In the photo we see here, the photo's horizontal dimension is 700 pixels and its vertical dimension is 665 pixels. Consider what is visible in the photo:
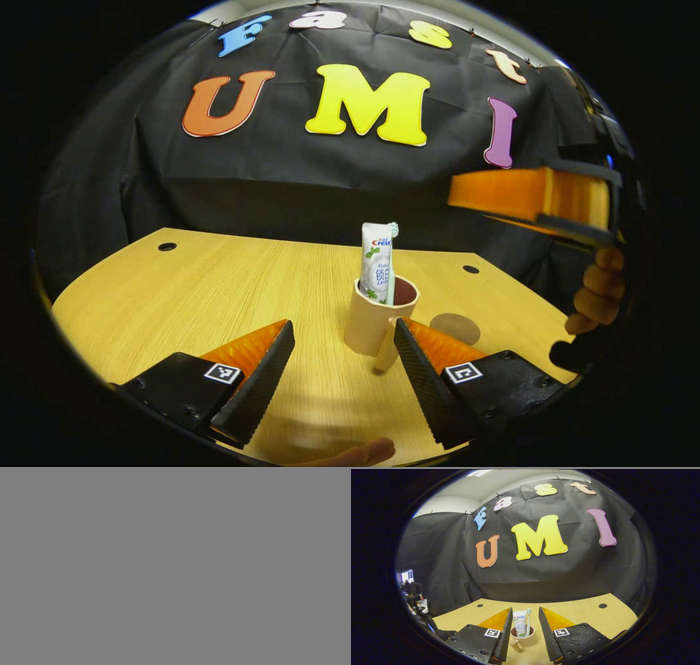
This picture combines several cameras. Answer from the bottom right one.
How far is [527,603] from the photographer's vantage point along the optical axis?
0.579m

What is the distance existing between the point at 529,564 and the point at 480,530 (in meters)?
0.753

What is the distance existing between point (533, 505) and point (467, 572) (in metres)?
1.032

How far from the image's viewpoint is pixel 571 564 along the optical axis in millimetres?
451

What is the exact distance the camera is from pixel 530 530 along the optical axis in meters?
0.552

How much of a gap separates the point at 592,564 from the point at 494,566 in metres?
0.690

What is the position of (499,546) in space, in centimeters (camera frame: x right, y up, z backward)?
(-22.4, 21.0, -67.1)

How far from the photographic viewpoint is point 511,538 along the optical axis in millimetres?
624

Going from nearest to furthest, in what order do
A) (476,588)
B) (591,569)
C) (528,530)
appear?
(591,569) → (528,530) → (476,588)

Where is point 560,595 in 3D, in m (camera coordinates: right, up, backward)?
(0.216, -0.187, -0.502)

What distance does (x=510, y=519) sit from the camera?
0.627 m

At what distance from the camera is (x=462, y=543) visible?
3.109ft

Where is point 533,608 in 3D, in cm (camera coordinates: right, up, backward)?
(4.8, -27.8, -49.6)

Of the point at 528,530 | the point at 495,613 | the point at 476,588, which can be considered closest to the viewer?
the point at 495,613

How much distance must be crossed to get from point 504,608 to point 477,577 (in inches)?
18.25

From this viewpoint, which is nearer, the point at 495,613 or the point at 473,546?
the point at 495,613

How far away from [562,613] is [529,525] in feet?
2.173

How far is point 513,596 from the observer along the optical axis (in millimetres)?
618

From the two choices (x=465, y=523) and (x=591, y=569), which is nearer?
(x=591, y=569)

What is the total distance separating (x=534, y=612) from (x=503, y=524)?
0.808 metres

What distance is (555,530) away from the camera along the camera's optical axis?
18.89 inches

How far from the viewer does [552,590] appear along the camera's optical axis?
1.687 ft

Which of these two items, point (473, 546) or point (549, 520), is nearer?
point (549, 520)
